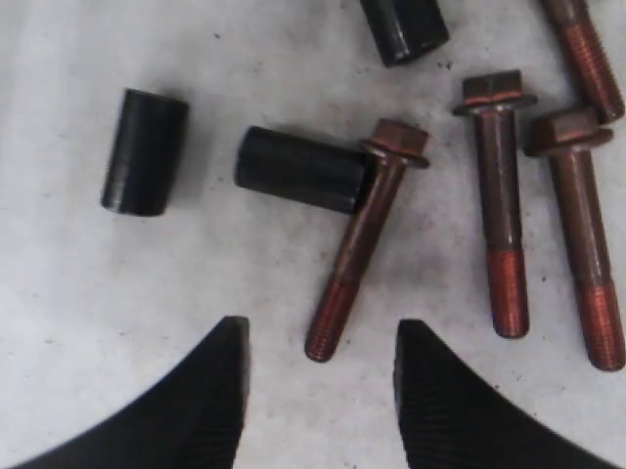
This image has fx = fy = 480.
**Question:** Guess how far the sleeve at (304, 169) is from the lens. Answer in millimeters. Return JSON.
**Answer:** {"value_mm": 127}

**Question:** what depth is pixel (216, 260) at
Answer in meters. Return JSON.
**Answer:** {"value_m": 0.148}

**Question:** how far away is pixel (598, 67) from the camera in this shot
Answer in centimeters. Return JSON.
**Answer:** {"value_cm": 12.3}

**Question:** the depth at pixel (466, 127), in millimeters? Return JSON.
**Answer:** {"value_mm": 134}

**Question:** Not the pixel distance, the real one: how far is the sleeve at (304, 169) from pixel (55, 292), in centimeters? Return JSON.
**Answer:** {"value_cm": 9.3}

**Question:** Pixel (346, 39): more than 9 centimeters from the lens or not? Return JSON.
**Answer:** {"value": true}

